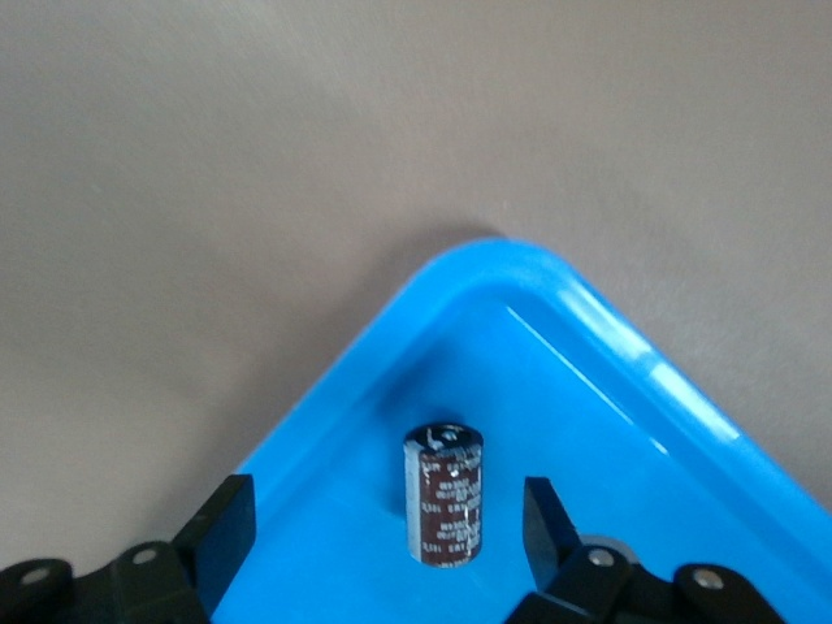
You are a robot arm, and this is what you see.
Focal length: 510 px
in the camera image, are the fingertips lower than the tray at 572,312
Yes

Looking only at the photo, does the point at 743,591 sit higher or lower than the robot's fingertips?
Lower

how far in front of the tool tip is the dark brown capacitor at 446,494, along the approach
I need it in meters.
Approximately 0.013 m

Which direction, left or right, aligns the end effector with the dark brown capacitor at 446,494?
Right

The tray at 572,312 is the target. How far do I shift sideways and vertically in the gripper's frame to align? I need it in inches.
Right 2.4 in, then up 2.5 in

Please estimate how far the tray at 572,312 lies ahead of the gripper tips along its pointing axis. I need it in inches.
Approximately 0.2 in

